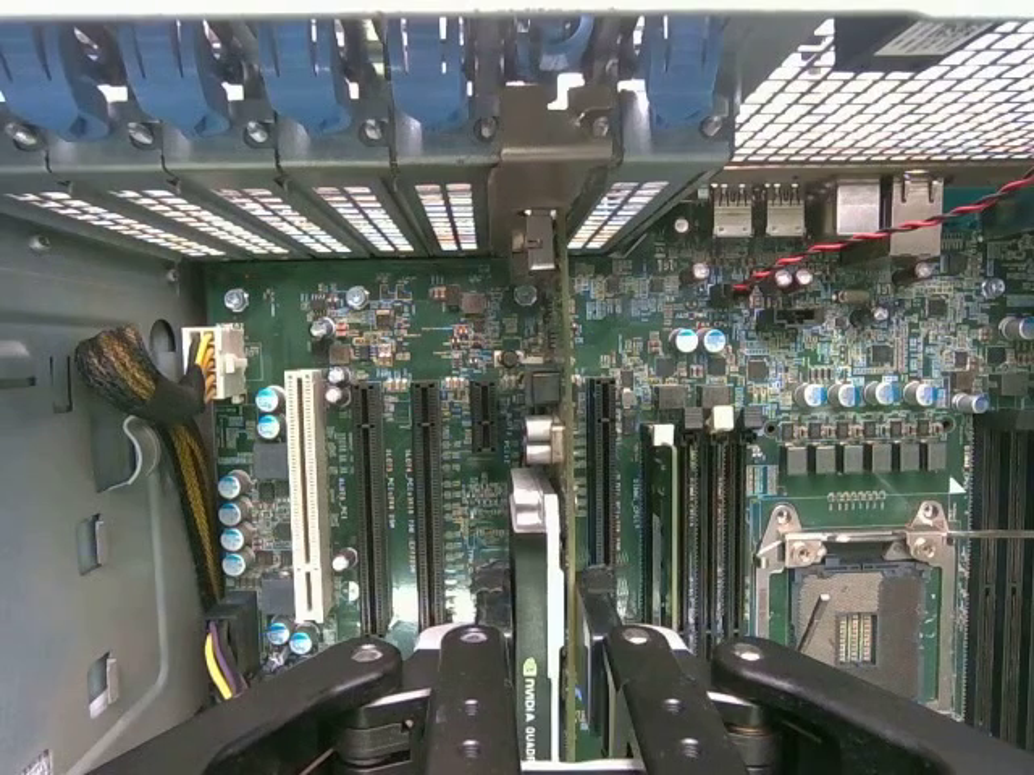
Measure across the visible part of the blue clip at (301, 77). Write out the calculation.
Actual size ≈ 1.2 cm
Edge pixels: (265, 86), (336, 69)
Size in the image = √((336 - 265)² + (86 - 69)²) = 73 px
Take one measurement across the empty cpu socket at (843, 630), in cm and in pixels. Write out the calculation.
Actual size ≈ 4.9 cm
Edge pixels: (794, 630), (920, 630)
Size in the image = 920 - 794 = 126 px
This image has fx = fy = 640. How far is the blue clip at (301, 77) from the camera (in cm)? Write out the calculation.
Distance = focal length · actual size / size in the image = 640 · 1.2 / 73 = 10.5 cm
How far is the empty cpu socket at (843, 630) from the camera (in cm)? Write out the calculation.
Distance = focal length · actual size / size in the image = 640 · 4.9 / 126 = 24.9 cm
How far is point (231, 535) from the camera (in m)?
0.219
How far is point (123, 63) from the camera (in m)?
0.098
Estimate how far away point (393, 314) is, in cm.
22.3
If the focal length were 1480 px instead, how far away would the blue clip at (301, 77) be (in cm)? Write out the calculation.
Distance = focal length · actual size / size in the image = 1480 · 1.2 / 73 = 24.3 cm
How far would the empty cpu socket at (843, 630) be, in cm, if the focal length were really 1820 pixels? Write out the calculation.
Distance = focal length · actual size / size in the image = 1820 · 4.9 / 126 = 70.8 cm
